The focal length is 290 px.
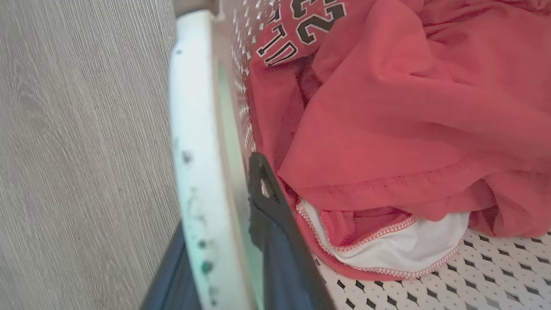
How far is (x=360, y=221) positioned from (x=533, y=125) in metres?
0.10

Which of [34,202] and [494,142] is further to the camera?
[34,202]

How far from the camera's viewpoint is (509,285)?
0.18 meters

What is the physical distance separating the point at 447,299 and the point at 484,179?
0.244ft

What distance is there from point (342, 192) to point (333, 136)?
35 millimetres

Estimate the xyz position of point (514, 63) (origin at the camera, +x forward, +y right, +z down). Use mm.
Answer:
(164, 134, -52)

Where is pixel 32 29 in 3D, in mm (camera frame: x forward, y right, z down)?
(303, -304, -155)

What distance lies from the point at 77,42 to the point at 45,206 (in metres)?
0.22

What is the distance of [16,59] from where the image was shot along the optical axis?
12.07 inches

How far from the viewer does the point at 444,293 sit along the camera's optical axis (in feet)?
0.61

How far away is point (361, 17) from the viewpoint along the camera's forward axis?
0.477 ft

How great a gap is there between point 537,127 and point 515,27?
2.57 inches

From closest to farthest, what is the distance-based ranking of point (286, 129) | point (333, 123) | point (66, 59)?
1. point (333, 123)
2. point (286, 129)
3. point (66, 59)

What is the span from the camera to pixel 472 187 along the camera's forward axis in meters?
0.18

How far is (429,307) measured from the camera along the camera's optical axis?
0.18 meters

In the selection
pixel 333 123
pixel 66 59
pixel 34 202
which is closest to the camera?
pixel 333 123

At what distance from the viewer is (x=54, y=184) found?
0.34 metres

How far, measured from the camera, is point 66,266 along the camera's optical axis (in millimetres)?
369

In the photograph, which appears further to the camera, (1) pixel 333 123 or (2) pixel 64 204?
(2) pixel 64 204

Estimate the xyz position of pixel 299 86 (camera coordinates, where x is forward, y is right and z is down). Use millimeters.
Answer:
(177, 15, -44)

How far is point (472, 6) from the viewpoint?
0.17m

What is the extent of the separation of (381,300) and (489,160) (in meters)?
0.10

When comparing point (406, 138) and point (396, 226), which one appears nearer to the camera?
point (406, 138)
